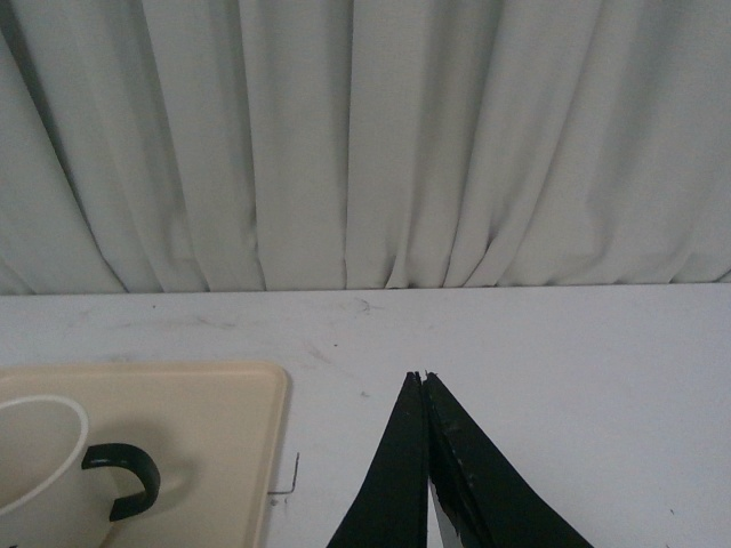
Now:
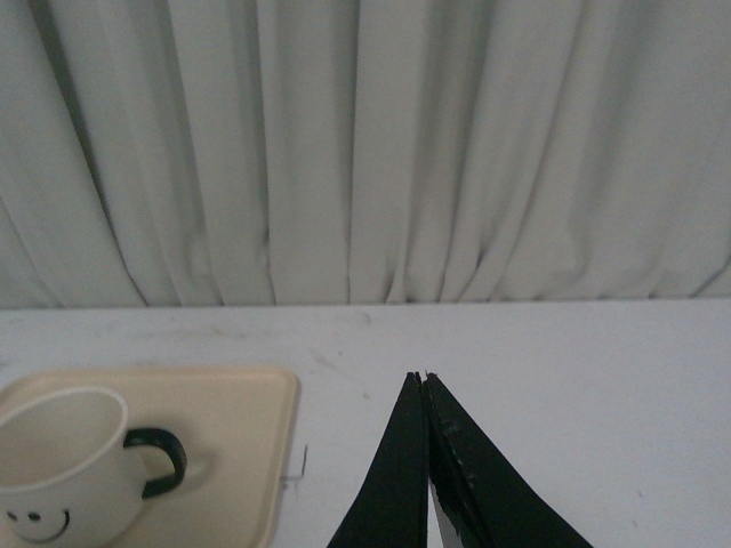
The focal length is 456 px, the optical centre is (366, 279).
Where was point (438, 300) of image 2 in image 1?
[442, 285]
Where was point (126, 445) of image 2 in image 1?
[85, 467]
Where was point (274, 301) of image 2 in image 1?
[264, 286]
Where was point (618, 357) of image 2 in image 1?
[640, 350]
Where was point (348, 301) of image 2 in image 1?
[345, 287]
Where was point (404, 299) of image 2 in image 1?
[406, 284]
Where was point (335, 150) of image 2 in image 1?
[328, 118]
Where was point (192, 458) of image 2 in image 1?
[170, 469]
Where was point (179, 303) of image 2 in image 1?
[161, 288]
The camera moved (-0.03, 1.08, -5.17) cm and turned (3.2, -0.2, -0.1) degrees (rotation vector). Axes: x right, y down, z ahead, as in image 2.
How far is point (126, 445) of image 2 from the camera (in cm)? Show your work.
In image 1: (85, 467)
Lens distortion: small
Corrected for the turn = (85, 467) rotated by (-3.2, 0.2, 0.1) degrees = (80, 497)
Disparity in y = 497 - 445 = 52 px
Pixels from centre = 497 - 279 = 218 px
Depth = (focal length * move down - pixels from centre * move ahead) / disparity = (456 * 1.08 - 218 * (-5.17)) / 52 = (492.48 - (-1127.06)) / 52 = 1619.54 / 52 = 31.1 cm
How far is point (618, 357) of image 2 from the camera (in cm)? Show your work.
In image 1: (640, 350)
Lens distortion: small
Corrected for the turn = (640, 350) rotated by (-3.2, 0.2, 0.1) degrees = (645, 377)
Disparity in x = 645 - 618 = 27 px
Pixels from centre = 645 - 366 = 279 px
Depth = (focal length * move right - pixels from centre * move ahead) / disparity = (456 * (-0.03) - 279 * (-5.17)) / 27 = (-13.68 - (-1442.43)) / 27 = 1428.75 / 27 = 52.9 cm
